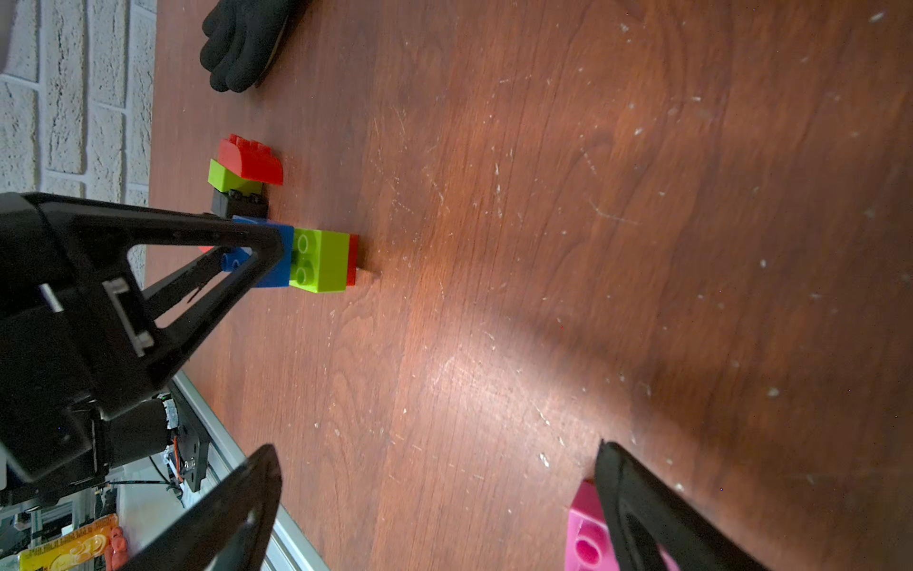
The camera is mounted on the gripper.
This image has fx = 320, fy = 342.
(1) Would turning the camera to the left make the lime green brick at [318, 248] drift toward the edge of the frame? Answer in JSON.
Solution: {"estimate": "no"}
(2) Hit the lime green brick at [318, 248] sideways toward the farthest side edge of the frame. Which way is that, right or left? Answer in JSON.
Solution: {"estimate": "right"}
